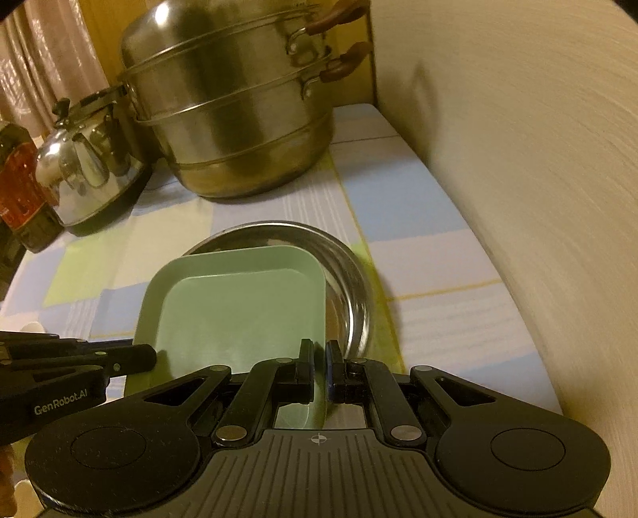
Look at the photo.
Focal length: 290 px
Operator: Say the depth of the steel kettle near <88, 166>. I need it in mm.
Robot: 322
Operator: Estimate the camera's range to the large stacked steel steamer pot near <232, 112>. I need it in mm.
Robot: 273
Operator: Hey, which is nearer the camera, the spot at <477, 100> or the cream wall near <538, 200>?
Robot: cream wall near <538, 200>
Operator: Which is the closer of the two, the pale green square plate near <242, 310> or the steel bowl near <351, 279>?
Robot: pale green square plate
Operator: which of the spot at <368, 255> and the spot at <392, 501> does the camera see from farther away
Robot: spot at <368, 255>
Operator: How far is the spot at <507, 67> from me, looking through this camera in mm?
Robot: 155
Operator: The spot at <201, 209> vs the spot at <242, 119>: how much deeper into the scene is the first in mm?
Robot: 105
Operator: Next, the distance between the spot at <438, 41> and the cream wall near <538, 200>. I need it in mm.
Robot: 212
